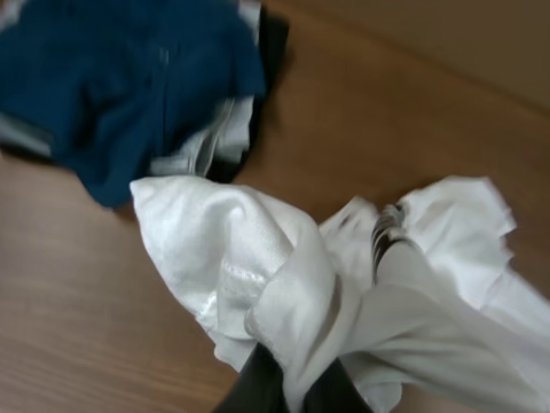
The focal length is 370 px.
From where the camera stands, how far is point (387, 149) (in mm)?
512

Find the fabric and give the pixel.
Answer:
(275, 277)

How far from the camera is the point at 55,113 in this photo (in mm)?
326

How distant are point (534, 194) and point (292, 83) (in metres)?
0.404

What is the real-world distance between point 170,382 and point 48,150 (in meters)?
0.266

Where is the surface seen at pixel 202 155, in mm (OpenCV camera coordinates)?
(-77, -54, 403)

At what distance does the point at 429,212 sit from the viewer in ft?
1.523

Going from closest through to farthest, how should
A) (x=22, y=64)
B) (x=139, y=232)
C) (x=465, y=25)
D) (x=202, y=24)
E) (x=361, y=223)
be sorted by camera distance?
(x=22, y=64), (x=202, y=24), (x=139, y=232), (x=361, y=223), (x=465, y=25)

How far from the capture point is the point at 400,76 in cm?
54.6

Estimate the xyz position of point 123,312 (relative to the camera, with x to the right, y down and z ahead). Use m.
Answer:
(-0.159, 0.112, 0.401)

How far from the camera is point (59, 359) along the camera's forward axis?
0.380m

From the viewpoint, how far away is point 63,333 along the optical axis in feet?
1.268

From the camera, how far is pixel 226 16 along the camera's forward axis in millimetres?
401

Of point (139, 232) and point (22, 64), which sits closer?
point (22, 64)

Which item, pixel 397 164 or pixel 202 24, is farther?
pixel 397 164

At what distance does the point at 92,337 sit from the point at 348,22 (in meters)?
0.524

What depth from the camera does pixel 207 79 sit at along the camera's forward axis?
14.41 inches

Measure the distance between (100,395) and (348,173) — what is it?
1.231 feet
